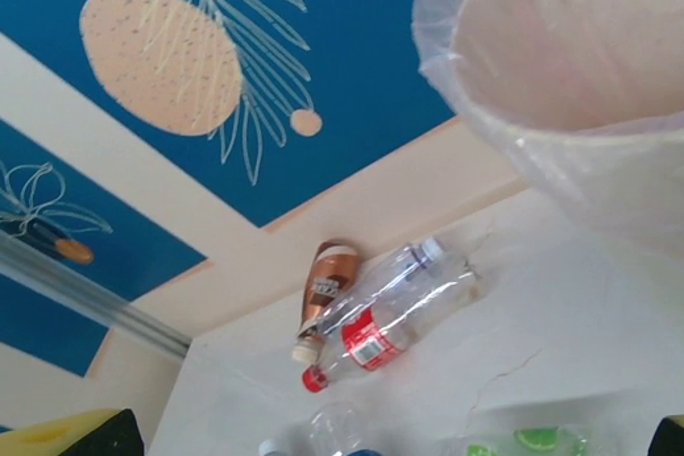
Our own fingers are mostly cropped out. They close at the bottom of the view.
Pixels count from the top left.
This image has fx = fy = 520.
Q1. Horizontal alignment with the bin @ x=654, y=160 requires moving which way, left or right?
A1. Right

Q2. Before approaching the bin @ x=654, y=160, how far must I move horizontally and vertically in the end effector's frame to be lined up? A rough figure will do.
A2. 7cm right, 3cm up

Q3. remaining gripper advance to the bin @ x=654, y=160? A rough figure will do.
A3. 7cm

